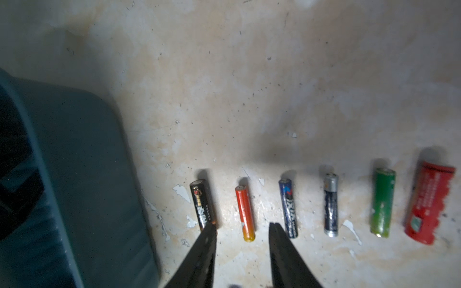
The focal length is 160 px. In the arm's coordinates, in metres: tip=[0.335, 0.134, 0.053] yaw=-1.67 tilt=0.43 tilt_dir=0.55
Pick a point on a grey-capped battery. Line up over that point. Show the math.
Grey-capped battery: pixel (330, 180)
Spot straight below the gripper: (255, 199)
Error right in the image: about 0.054 m
Error up in the image: about 0.023 m
Image right, in the arm's axes = (cos(yaw), sin(yaw)) = (cos(-1.67), sin(-1.67)) = (-0.099, -0.995)
Image up, in the arm's axes = (-sin(yaw), cos(yaw)) = (0.995, -0.099)
Move = error right * image right + error up * image up = 0.054 * (-0.099, -0.995) + 0.023 * (0.995, -0.099) = (0.018, -0.056) m
Goal = tip + move = (0.335, 0.134) + (0.018, -0.056) = (0.353, 0.078) m
Distance to move = sqrt(0.018^2 + (-0.056)^2) = 0.059 m
Lined up to begin with (within 0.02 m)? 0.059 >= 0.02, so no
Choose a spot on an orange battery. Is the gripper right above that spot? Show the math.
Orange battery: pixel (240, 189)
Spot straight below the gripper: (255, 199)
Error right in the image: about -0.010 m
Error up in the image: about 0.010 m
Image right, in the arm's axes = (cos(yaw), sin(yaw)) = (cos(-1.67), sin(-1.67)) = (-0.099, -0.995)
Image up, in the arm's axes = (-sin(yaw), cos(yaw)) = (0.995, -0.099)
Move = error right * image right + error up * image up = -0.010 * (-0.099, -0.995) + 0.010 * (0.995, -0.099) = (0.011, 0.009) m
Goal = tip + move = (0.335, 0.134) + (0.011, 0.009) = (0.346, 0.143) m
Distance to move = sqrt(0.011^2 + 0.009^2) = 0.014 m
Lined up (within 0.02 m)? 0.014 < 0.02, so yes
